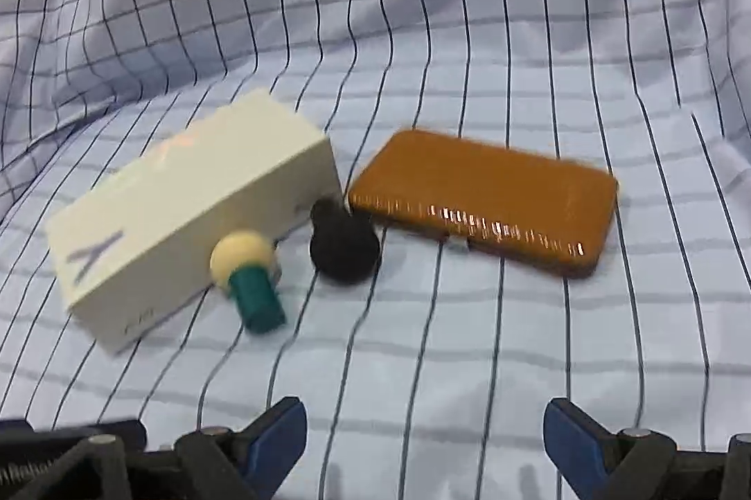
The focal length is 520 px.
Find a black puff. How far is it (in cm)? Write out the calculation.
Pixel: (343, 241)
Edges: (345, 207), (345, 286)
Size in pixels = 286 − 207 = 79 px
Actual size ≈ 4.4 cm
Distance from the camera = focal length × actual size ÷ size in pixels = 520 × 4.4 ÷ 79 = 29.0 cm
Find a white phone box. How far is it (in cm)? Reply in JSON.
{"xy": [187, 213], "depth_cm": 25.7}
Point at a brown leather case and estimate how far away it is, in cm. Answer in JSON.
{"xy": [485, 203], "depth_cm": 28.3}
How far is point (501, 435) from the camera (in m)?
0.218
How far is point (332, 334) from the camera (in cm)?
25.4
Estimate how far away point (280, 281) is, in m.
0.288
